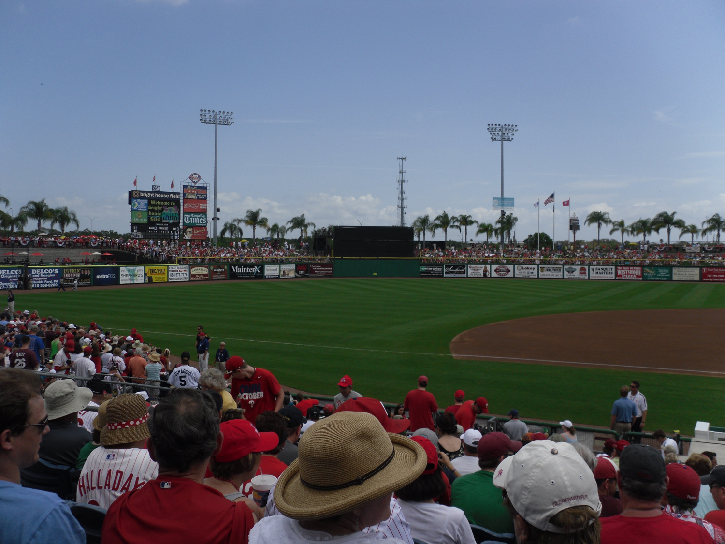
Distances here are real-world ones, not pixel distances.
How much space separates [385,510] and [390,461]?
21cm

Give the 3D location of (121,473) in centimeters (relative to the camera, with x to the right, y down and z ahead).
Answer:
(-173, 144, 358)

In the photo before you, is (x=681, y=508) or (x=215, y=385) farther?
(x=215, y=385)

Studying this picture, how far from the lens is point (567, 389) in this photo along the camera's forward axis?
1554cm

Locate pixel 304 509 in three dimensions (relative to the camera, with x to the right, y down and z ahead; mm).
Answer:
(-243, 992, 2086)

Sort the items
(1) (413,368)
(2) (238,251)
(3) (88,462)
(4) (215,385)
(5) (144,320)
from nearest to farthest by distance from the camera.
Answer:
(3) (88,462), (4) (215,385), (1) (413,368), (5) (144,320), (2) (238,251)

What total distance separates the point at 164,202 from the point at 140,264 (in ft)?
60.5

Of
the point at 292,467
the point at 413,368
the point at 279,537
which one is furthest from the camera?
the point at 413,368

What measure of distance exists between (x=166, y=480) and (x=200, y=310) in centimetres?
2972

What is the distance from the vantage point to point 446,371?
1761 cm

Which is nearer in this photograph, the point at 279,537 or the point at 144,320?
the point at 279,537

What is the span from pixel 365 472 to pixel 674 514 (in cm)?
307

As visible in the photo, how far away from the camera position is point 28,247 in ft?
175

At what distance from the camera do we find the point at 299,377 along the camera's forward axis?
54.5 ft

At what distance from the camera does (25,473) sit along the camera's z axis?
427 cm

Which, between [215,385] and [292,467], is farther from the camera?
[215,385]

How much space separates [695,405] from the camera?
14.2 metres

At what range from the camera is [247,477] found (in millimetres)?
3582

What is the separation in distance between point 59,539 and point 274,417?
2866 mm

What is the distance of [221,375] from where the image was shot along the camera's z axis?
7500 mm

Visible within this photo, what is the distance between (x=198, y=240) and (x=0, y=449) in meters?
77.0

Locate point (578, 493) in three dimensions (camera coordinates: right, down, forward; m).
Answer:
(1.01, 1.04, 2.33)

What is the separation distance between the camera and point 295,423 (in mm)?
6004
